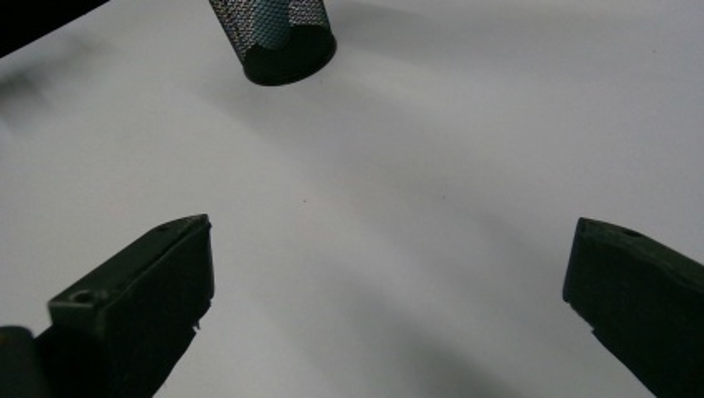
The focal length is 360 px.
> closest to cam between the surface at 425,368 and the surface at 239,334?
the surface at 425,368
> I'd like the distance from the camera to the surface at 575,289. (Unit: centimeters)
8.5 cm
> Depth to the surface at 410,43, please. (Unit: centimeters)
27.8 cm
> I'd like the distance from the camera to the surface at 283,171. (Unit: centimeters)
22.7 cm
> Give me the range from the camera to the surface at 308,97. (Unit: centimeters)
26.7 cm
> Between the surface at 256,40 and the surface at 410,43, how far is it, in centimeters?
11.7 cm
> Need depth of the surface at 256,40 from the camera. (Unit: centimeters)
26.5 cm
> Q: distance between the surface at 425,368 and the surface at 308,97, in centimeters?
20.0 cm
